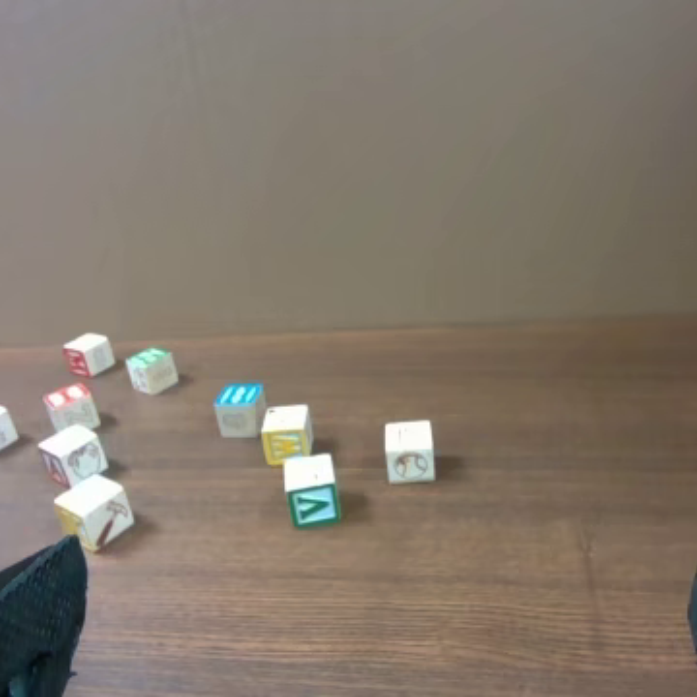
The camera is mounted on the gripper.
Question: The small wooden cube near [91, 506] sideways from the fingers: how far? Use meters.
Answer: 0.177 metres left.

Question: How far is the green-faced cube near [310, 490] from where the fingertips are? Use meters.
Answer: 0.283 metres.

Question: depth from camera for the small wooden cube near [91, 506]
Use meters.
Answer: 0.368 metres.

